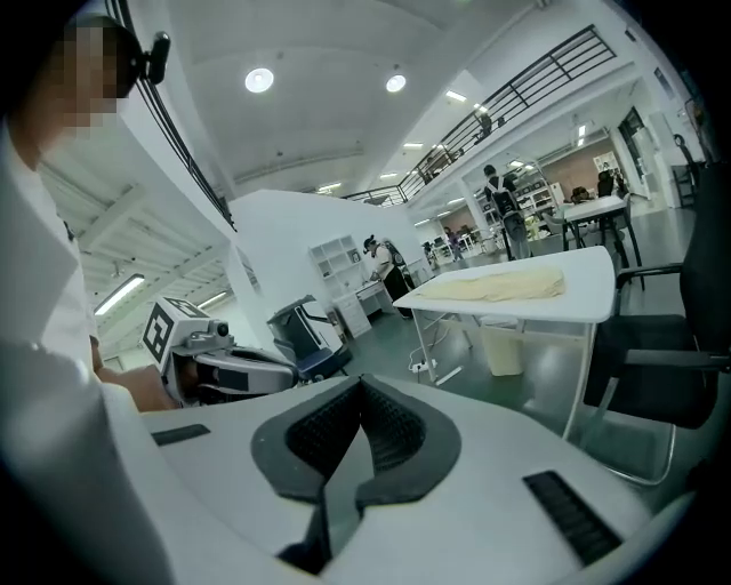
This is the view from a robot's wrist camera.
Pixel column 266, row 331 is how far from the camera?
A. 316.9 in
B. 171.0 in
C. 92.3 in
C
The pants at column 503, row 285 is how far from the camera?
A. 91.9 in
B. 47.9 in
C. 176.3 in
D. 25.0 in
D
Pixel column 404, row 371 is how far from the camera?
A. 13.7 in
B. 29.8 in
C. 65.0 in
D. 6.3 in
C
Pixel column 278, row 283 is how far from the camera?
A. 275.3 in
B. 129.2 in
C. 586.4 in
B
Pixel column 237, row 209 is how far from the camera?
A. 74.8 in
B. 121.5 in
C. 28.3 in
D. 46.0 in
B
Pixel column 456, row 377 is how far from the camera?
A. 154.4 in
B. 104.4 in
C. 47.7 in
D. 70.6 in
C
